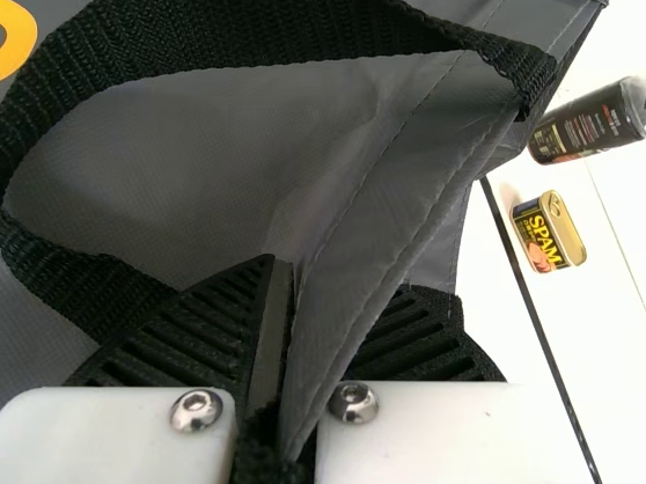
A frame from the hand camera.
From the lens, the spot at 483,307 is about 50.3 cm away.
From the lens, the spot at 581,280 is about 63.5 cm away.
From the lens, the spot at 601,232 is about 71.1 cm away.
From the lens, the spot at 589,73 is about 72.9 cm away.
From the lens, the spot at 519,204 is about 58.3 cm away.
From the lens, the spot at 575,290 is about 61.9 cm away.
